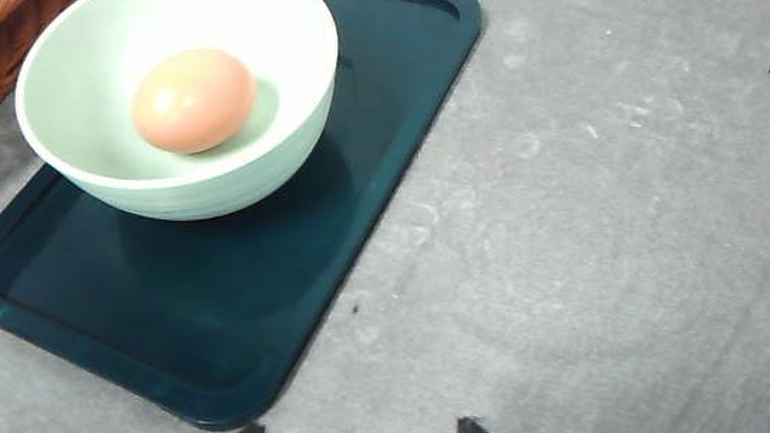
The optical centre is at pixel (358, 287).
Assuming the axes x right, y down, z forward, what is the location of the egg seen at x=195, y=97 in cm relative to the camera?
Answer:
(-7.1, -8.3, 28.1)
